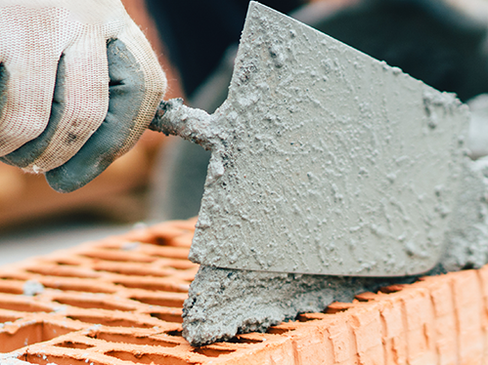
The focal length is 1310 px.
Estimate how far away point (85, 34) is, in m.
0.530
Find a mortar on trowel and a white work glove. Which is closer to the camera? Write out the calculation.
Mortar on trowel: pixel (320, 178), depth ≈ 57.3 cm
White work glove: pixel (13, 40), depth ≈ 51.4 cm
Depths: 51.4 < 57.3
Answer: white work glove
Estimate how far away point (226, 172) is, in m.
0.541
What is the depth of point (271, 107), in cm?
55.3
